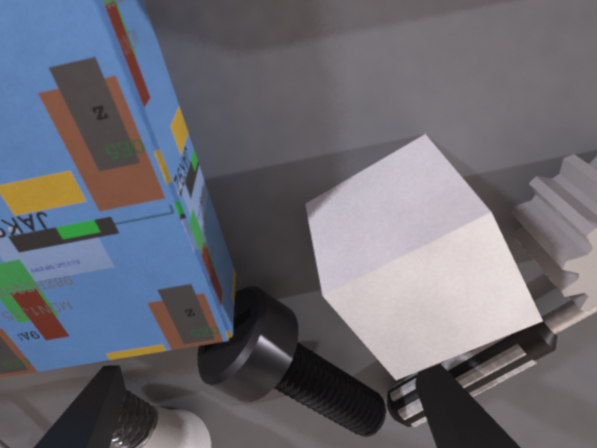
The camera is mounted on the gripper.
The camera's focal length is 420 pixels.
[INFO] line length point column 296, row 83 to the bulb at column 163, row 443 (metres): 0.128
[INFO] point column 296, row 83 z-depth (metres): 0.098
[INFO] measured depth of the bulb at column 163, row 443 (metres): 0.146
